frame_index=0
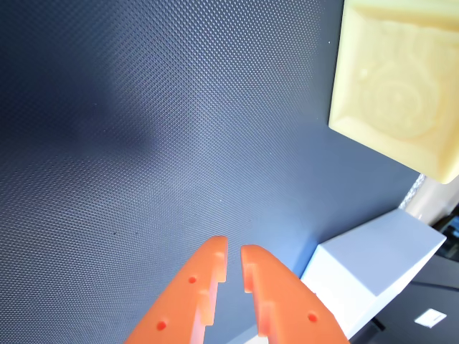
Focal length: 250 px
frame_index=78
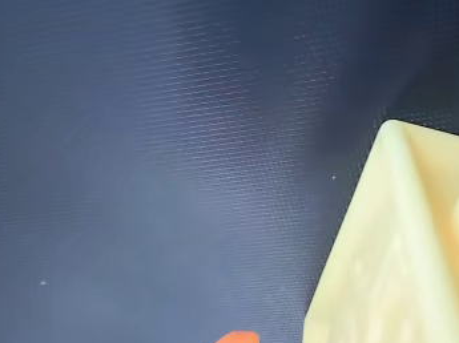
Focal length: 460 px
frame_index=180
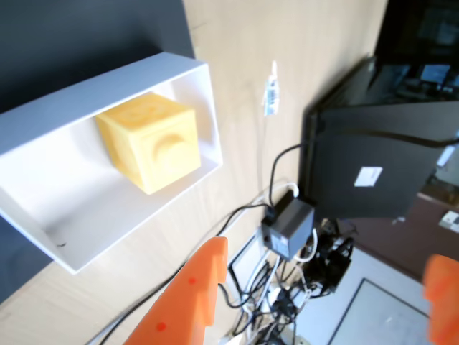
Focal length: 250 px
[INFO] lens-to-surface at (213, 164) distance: 8.8 inches.
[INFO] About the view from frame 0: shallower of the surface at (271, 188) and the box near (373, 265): The surface at (271, 188).
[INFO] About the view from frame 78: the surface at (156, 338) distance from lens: 8.1 inches.
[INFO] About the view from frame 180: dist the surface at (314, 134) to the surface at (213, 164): 9.9 inches.
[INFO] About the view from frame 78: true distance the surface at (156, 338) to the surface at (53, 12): 5.4 inches.
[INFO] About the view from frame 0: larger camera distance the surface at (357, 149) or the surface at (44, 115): The surface at (357, 149).
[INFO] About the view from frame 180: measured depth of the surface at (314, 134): 16.2 inches.
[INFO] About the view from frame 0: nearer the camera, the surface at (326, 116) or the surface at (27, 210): The surface at (27, 210).
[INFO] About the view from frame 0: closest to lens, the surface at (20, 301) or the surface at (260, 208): The surface at (20, 301).
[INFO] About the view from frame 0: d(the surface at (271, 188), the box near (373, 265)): 8.7 inches.
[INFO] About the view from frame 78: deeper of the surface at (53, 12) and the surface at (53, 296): The surface at (53, 296).
